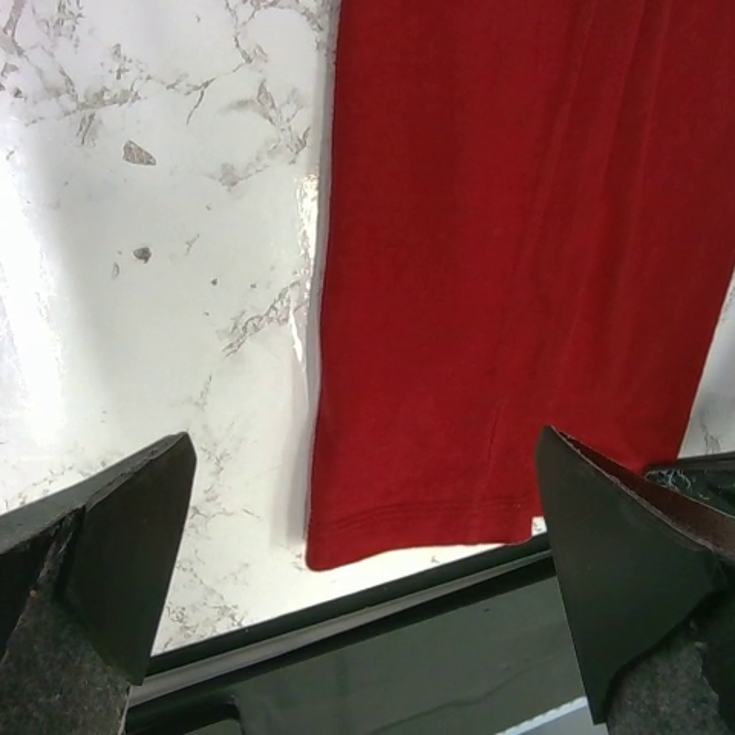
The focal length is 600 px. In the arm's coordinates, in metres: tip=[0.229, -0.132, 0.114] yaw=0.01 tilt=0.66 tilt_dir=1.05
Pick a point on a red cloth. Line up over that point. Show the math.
Red cloth: at (548, 161)
Where the gripper would land: (268, 338)
Error right in the image ≈ 0.125 m
Error up in the image ≈ 0.068 m
Image right, in the arm's axes = (cos(yaw), sin(yaw)) = (cos(0.01), sin(0.01)) = (1.000, 0.010)
Image up, in the arm's axes = (-sin(yaw), cos(yaw)) = (-0.010, 1.000)
Move = error right × image right + error up × image up = 0.125 × (1.000, 0.010) + 0.068 × (-0.010, 1.000) = (0.124, 0.069) m
Goal = tip + move = (0.229, -0.132) + (0.124, 0.069) = (0.353, -0.063) m
Distance to move = √(0.124² + 0.069²) = 0.142 m
Lined up before moving (within 0.02 m)? 0.142 ≥ 0.02, so no
